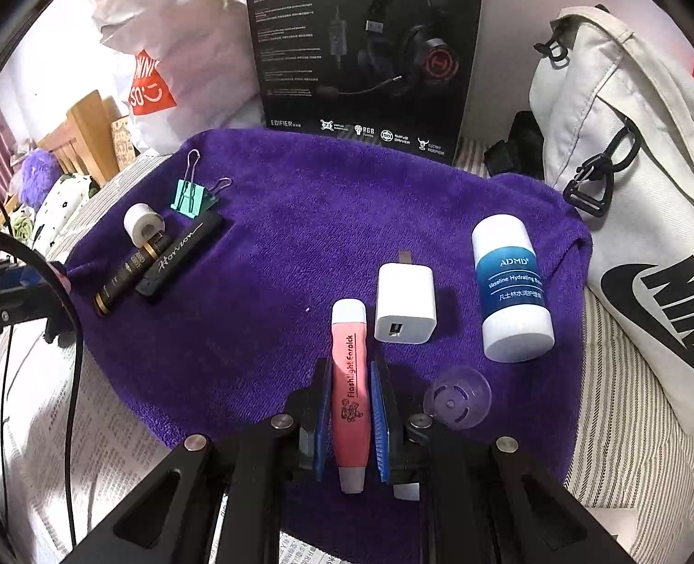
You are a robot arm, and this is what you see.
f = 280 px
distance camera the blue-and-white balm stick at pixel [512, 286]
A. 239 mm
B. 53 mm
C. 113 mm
C
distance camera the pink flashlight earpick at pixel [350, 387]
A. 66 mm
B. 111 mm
B
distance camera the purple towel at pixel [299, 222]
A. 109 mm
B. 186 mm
B
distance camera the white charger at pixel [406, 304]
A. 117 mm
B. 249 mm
A
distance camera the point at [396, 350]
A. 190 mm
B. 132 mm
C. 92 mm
B
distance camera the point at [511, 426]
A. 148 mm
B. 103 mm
B
